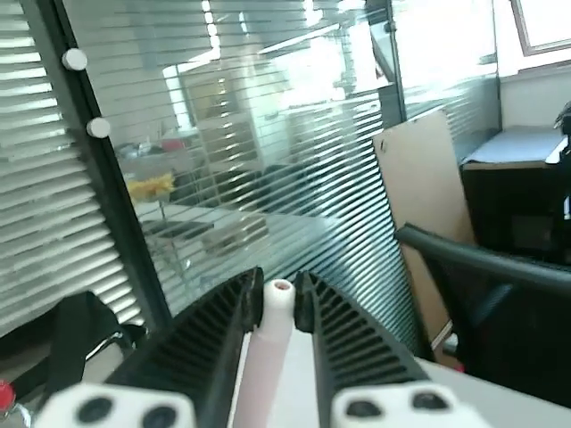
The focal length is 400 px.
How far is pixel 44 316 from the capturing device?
0.570m

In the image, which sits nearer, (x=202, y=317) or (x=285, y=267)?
(x=202, y=317)

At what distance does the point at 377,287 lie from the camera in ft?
4.048

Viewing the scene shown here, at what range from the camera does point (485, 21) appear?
5.254 ft

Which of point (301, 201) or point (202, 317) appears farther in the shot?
point (301, 201)

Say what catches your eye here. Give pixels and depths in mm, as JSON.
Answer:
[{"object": "blinds", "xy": [75, 231], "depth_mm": 622}, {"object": "pen", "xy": [267, 358], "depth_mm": 130}]

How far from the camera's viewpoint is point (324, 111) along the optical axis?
101.9 cm

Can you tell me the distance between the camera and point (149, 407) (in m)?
0.074

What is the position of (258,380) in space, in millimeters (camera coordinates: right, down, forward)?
(-7, 56, 132)

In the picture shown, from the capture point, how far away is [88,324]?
49.6 centimetres

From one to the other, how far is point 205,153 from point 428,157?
0.746m

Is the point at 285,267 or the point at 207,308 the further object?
the point at 285,267

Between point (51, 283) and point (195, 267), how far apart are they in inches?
10.14

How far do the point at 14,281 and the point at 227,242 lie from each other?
0.378 metres

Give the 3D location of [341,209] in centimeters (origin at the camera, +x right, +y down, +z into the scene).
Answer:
(16.5, 0.1, 109.0)

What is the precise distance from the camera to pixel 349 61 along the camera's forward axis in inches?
42.08

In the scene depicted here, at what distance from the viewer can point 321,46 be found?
990mm

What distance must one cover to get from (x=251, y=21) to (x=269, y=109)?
0.179 meters
